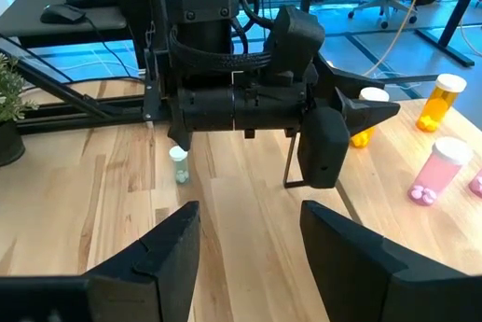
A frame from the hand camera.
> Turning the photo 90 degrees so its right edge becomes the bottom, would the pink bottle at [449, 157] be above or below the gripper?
below
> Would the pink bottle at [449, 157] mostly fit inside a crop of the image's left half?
no
